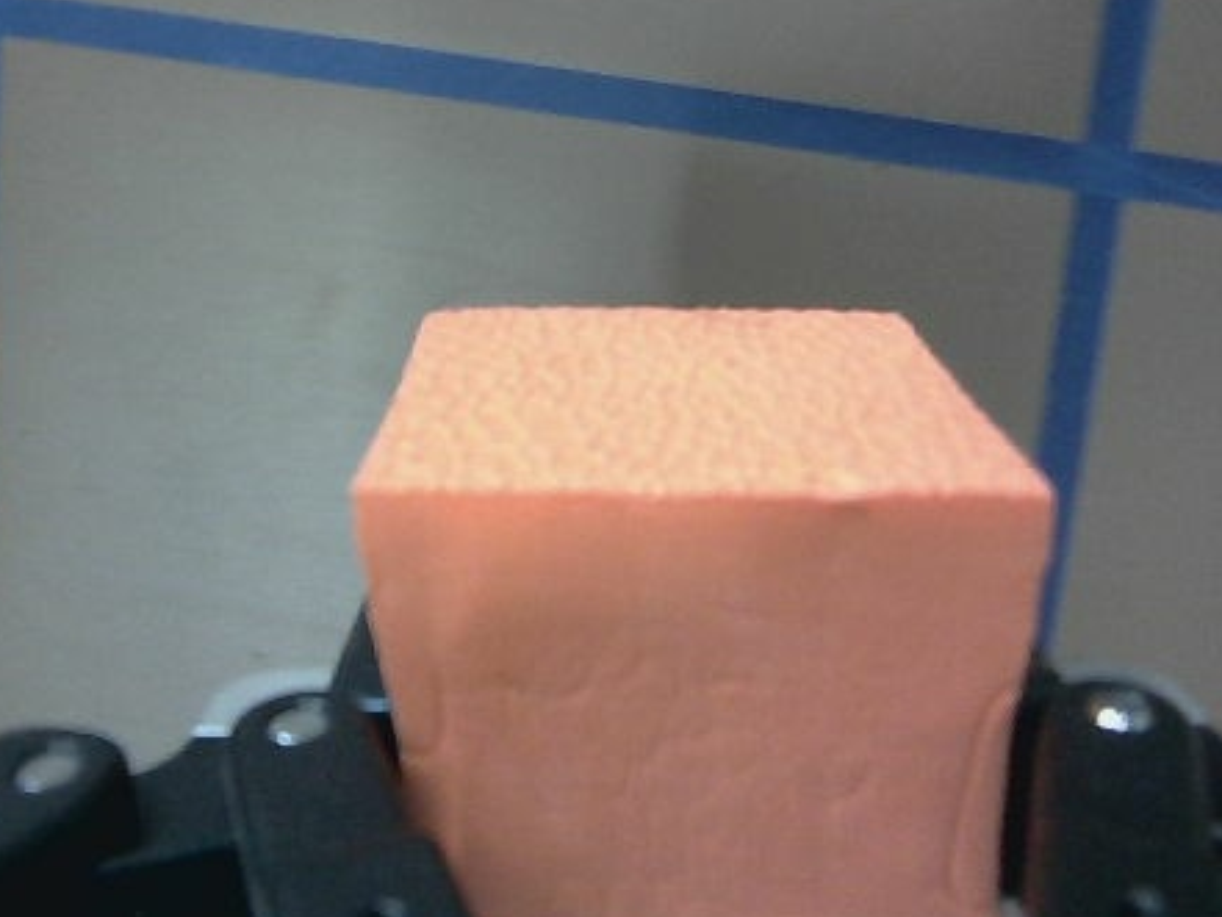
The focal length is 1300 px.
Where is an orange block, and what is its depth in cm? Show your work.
Pixel: (707, 561)
Endpoints: (375, 631), (1032, 631)
Apparent size = 1032 - 375 = 657 px
Actual size: about 5.5 cm
Distance = focal length * actual size / apparent size = 1300 * 5.5 / 657 = 10.9 cm
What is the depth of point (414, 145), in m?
0.28
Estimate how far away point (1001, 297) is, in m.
0.27
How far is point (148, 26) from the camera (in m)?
0.28
